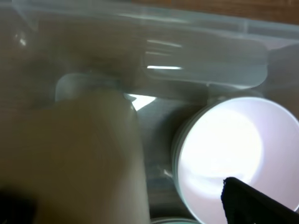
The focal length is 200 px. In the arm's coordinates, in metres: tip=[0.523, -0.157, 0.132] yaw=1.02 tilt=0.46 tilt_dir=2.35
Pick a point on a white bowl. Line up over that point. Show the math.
White bowl: at (243, 149)
Going straight down, the gripper lands at: (117, 141)
Error right in the image: about 0.117 m
Error up in the image: about -0.001 m
Image right, in the arm's axes = (cos(yaw), sin(yaw)) = (cos(1.02), sin(1.02)) = (0.523, 0.852)
Image up, in the arm's axes = (-sin(yaw), cos(yaw)) = (-0.852, 0.523)
Move = error right * image right + error up * image up = 0.117 * (0.523, 0.852) + (-0.001) * (-0.852, 0.523) = (0.062, 0.099) m
Goal = tip + move = (0.523, -0.157) + (0.062, 0.099) = (0.585, -0.058) m
Distance to move = sqrt(0.062^2 + 0.099^2) = 0.117 m
Already lined up (within 0.02 m)? 0.117 >= 0.02, so no
